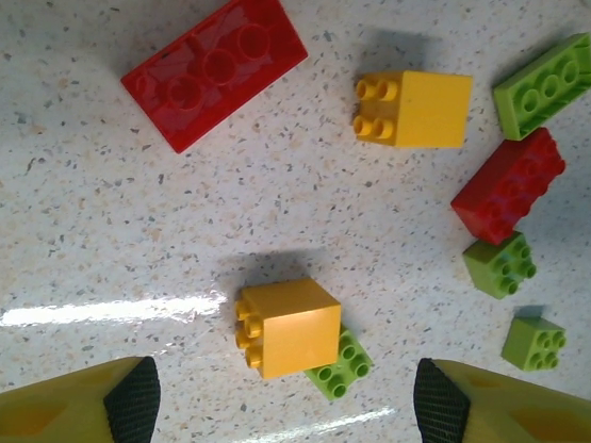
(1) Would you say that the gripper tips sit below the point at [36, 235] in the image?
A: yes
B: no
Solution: A
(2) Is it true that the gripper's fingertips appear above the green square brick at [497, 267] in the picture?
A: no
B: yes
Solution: A
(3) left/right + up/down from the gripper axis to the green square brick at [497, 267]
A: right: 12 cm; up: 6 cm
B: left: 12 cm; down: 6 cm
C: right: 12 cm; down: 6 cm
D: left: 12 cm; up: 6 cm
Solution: C
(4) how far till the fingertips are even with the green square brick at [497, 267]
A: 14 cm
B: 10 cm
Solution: A
